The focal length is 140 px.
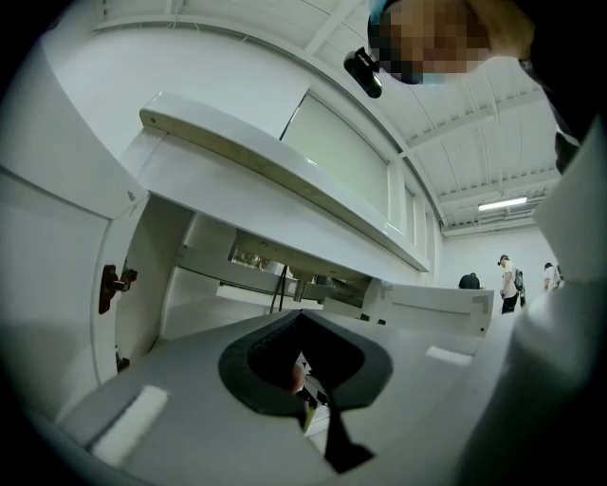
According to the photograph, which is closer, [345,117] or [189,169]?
[189,169]

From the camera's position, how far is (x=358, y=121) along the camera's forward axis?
4.770 feet

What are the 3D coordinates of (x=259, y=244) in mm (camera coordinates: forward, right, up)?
(286, -83, -9)

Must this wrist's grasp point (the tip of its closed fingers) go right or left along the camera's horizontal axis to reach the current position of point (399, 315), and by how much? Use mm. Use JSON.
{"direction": "right", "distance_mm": 240}

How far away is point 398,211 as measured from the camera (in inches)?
62.53

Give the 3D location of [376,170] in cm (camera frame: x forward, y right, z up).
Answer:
(165.4, 100.6, 92.0)

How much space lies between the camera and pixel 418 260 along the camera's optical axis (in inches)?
17.14

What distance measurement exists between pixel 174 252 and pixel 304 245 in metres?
0.465

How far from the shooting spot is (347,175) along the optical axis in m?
1.306

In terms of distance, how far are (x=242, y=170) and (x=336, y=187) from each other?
0.155 m

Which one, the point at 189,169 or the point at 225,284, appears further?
the point at 225,284

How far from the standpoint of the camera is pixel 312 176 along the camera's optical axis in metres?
0.212

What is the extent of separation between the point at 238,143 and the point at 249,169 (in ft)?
0.148

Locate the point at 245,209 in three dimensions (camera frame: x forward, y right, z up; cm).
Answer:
(19.3, -7.7, 4.3)

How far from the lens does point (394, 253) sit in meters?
0.397

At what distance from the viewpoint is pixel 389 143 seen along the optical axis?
1675 millimetres

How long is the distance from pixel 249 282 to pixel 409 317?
56.6 centimetres

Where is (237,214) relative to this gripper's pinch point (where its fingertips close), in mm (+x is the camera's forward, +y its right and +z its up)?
(77, -94, 88)

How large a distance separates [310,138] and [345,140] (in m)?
0.540

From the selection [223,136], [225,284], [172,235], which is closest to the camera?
[223,136]

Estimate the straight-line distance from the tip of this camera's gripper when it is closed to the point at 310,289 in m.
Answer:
0.645

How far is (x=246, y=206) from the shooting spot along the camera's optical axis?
0.194 metres

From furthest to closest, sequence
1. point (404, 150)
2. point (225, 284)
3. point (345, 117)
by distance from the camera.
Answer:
point (404, 150) > point (345, 117) > point (225, 284)

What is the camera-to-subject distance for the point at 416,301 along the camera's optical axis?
26.8cm

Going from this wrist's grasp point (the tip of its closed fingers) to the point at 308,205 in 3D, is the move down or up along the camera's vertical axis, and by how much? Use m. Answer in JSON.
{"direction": "up", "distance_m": 0.114}

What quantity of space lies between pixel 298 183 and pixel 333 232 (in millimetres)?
115

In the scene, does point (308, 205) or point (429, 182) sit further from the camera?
point (429, 182)
